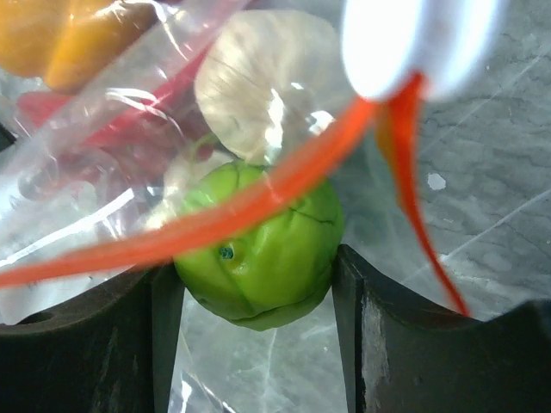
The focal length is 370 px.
### Should the gripper translate right or left in the image frame to increase separation from the yellow bell pepper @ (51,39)?
right

### Compared with the garlic bulb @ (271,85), is the yellow bell pepper on the right or the left in the picture?
left

